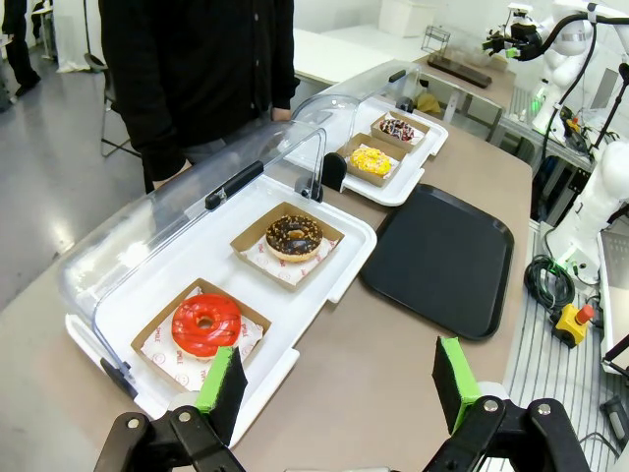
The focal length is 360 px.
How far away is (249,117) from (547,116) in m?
1.58

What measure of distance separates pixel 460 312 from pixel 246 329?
13.69 inches

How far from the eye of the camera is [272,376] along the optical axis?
41.9cm

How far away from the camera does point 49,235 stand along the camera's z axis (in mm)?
1500

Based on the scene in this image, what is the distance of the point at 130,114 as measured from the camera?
1.782 ft

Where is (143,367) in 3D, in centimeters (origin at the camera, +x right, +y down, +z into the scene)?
(-21.9, 16.2, 40.3)

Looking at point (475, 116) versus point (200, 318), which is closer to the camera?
point (200, 318)

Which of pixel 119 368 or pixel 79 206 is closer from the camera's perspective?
pixel 119 368

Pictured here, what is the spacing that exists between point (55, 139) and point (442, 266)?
2726 millimetres

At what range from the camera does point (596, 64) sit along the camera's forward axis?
1768mm

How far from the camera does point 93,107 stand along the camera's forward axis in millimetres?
2443

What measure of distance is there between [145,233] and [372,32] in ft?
6.92

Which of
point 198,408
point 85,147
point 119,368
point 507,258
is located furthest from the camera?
point 85,147

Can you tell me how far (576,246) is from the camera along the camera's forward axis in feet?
2.63

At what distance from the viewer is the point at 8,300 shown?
1209 mm

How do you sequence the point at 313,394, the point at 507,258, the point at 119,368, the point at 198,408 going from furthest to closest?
1. the point at 507,258
2. the point at 313,394
3. the point at 119,368
4. the point at 198,408

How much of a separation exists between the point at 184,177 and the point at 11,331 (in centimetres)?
39.1

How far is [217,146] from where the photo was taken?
75.3cm

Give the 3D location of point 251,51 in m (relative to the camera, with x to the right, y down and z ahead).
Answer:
(-0.127, -0.381, 0.641)

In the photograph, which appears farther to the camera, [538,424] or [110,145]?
[110,145]

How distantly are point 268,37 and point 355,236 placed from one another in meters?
0.46

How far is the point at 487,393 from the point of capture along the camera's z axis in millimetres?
98

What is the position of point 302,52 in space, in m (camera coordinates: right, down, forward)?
(-0.051, -0.795, 1.362)
